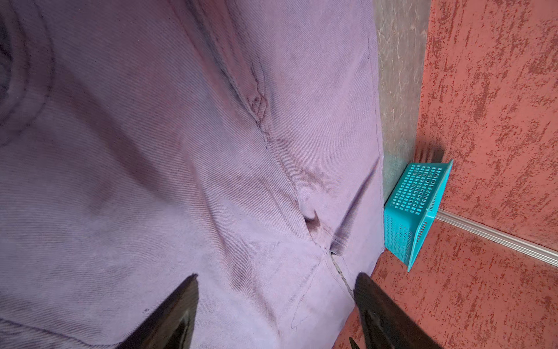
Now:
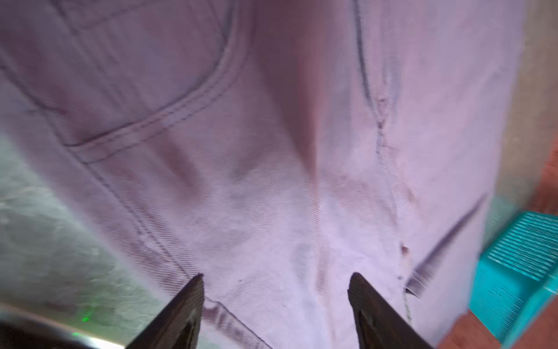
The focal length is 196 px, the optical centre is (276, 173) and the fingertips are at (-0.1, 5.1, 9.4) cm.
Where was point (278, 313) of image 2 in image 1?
[206, 321]
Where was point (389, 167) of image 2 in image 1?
[282, 158]
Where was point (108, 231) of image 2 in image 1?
out of view
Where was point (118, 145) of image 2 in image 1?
out of view
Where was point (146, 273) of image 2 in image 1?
out of view
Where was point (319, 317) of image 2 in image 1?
[247, 309]
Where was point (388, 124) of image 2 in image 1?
[269, 120]
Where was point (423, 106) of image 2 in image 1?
[302, 96]
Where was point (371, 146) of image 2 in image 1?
[257, 144]
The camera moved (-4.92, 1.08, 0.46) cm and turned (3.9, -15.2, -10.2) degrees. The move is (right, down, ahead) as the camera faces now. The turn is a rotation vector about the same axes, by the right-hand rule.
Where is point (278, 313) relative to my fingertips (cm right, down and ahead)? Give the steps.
Match in image 1: (206, 321)
Lens distortion: small
Corrected for the turn = (206, 321) rotated by (-3.9, 15.2, 10.2) degrees = (233, 321)
Shift in x = 233 - 278 = -45 px
Pixels from centre = 233 - 276 = -43 px
Depth = (focal length * move right - pixels from centre * move ahead) / shift = (196 * (-4.92) - (-43) * 0.46) / (-45) = (-964.32 - (-19.78)) / (-45) = -944.54 / (-45) = 21.0 cm
Right of the camera: about 0.2 cm
Down from the camera: about 14.0 cm
Offset = (right, down, depth) - fingertips = (0.2, 14.0, 21.0) - (-0.1, 5.1, 9.4) = (0.3, 8.9, 11.6) cm
Between the fingers? no
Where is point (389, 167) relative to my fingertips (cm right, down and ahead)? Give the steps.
Match in image 1: (282, 158)
Lens distortion: small
Corrected for the turn = (282, 158) rotated by (-3.9, 15.2, 10.2) degrees = (337, 177)
Shift in x = 337 - 389 = -52 px
Pixels from centre = 337 - 276 = 61 px
Depth = (focal length * move right - pixels from centre * move ahead) / shift = (196 * (-4.92) - 61 * 0.46) / (-52) = (-964.32 - 28.06) / (-52) = -992.38 / (-52) = 19.1 cm
Right of the camera = (x - centre x) * depth / focal length = (389 - 276) * 19.1 / 196 = 11.0 cm
Down from the camera = (y - centre y) * depth / focal length = (167 - 173) * 19.1 / 196 = -0.6 cm
Offset = (right, down, depth) - fingertips = (11.0, -0.6, 19.1) - (-0.1, 5.1, 9.4) = (11.1, -5.7, 9.7) cm
Between the fingers? no
